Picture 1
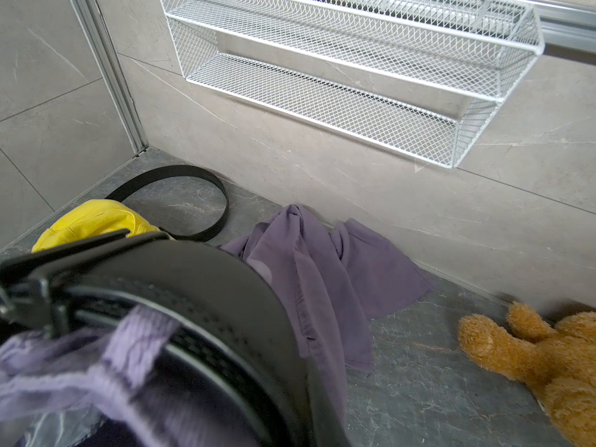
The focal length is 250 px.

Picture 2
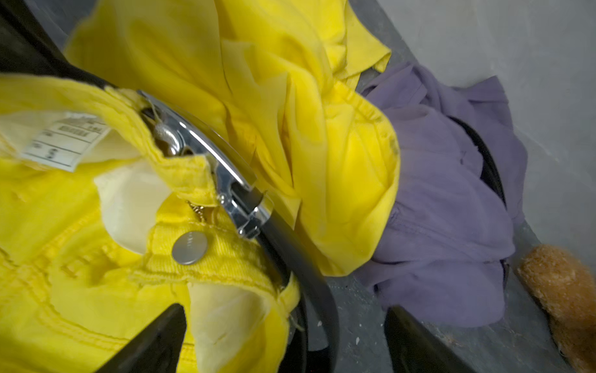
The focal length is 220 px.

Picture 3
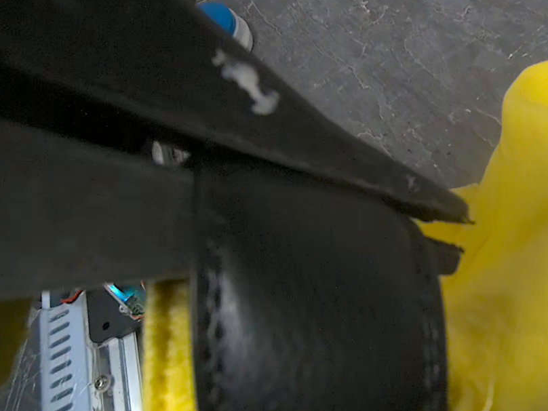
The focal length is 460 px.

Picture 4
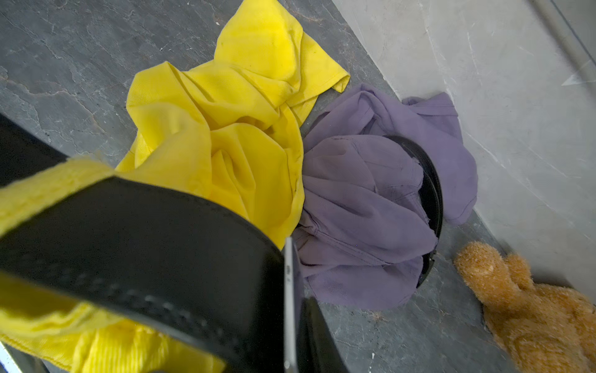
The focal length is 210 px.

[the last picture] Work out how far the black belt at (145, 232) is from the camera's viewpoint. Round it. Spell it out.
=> six centimetres
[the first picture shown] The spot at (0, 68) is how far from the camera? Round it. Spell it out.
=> forty-four centimetres
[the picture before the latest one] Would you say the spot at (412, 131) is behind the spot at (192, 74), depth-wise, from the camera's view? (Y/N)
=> Y
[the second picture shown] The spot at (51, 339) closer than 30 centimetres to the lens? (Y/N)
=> Y
